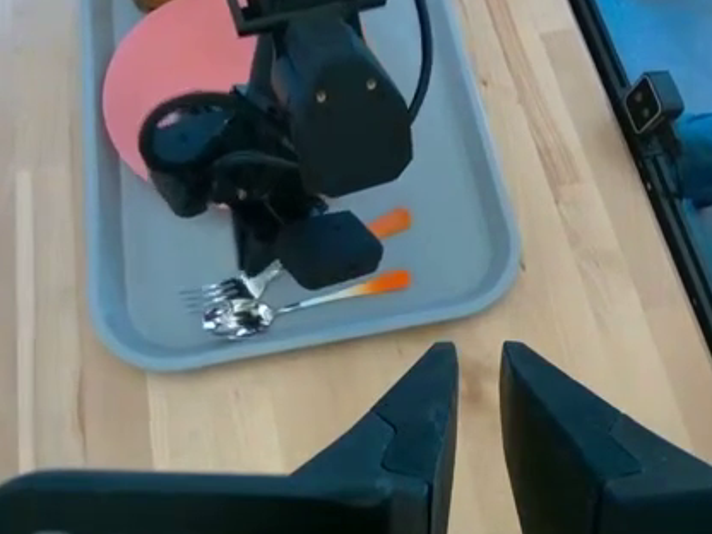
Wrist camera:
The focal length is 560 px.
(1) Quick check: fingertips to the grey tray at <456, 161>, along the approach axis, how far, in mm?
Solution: 440
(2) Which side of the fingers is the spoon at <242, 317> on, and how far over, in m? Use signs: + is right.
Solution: -0.162
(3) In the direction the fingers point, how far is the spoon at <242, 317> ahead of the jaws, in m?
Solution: 0.317
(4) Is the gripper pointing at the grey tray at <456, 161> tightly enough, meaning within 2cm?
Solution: no
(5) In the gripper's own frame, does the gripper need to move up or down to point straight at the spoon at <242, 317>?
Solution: down
